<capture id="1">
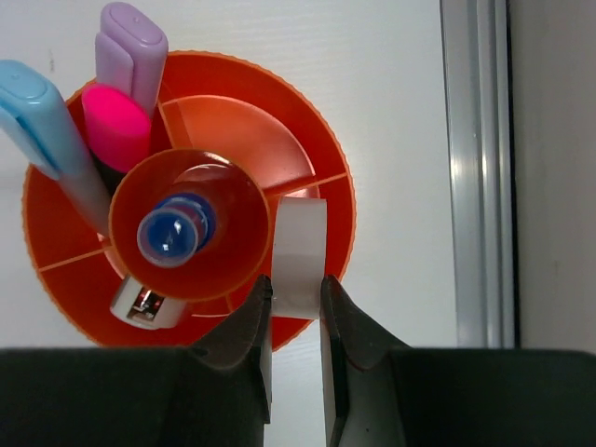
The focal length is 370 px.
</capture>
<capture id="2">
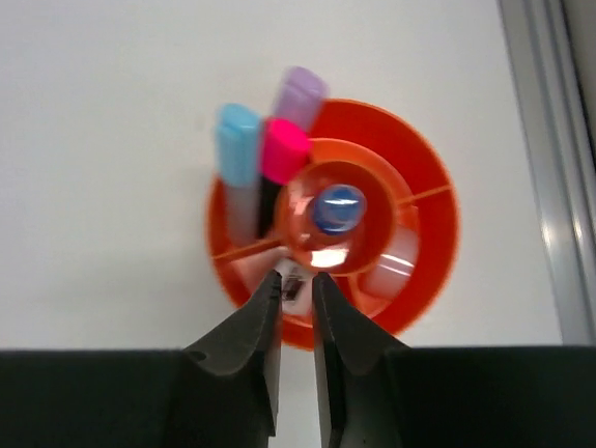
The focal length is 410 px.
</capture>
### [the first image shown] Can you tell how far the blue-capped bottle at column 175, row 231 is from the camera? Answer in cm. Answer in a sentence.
The camera is separated from the blue-capped bottle at column 175, row 231 by 10.4 cm.

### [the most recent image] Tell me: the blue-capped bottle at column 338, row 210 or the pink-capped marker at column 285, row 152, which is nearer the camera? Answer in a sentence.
Of the blue-capped bottle at column 338, row 210 and the pink-capped marker at column 285, row 152, nearest the camera position is the blue-capped bottle.

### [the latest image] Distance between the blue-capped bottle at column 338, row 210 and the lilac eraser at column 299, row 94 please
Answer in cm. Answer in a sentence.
distance from the blue-capped bottle at column 338, row 210 to the lilac eraser at column 299, row 94 is roughly 7.1 cm

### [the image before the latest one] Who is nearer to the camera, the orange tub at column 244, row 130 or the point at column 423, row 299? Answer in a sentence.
Checking the orange tub at column 244, row 130 against the point at column 423, row 299, the one with less depth is the orange tub at column 244, row 130.

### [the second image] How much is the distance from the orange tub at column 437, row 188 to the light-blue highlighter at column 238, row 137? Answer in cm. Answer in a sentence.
The actual distance between the orange tub at column 437, row 188 and the light-blue highlighter at column 238, row 137 is close to 12.9 cm.

